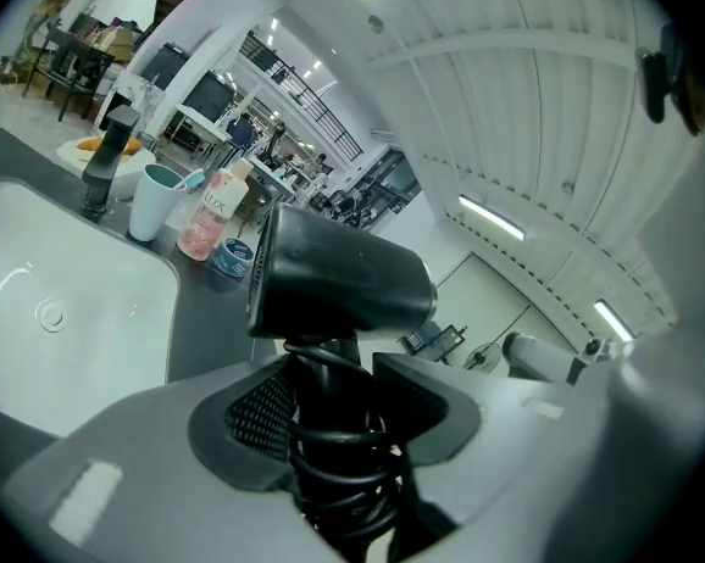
| estimated depth of the spot at pixel (x=276, y=135) | 2.1 m |
| estimated depth of the spot at pixel (x=417, y=111) | 2.0 m |
| estimated depth of the spot at pixel (x=259, y=196) | 1.7 m |
| estimated depth of the spot at pixel (x=264, y=150) | 2.2 m |
| estimated depth of the spot at pixel (x=404, y=123) | 2.4 m |
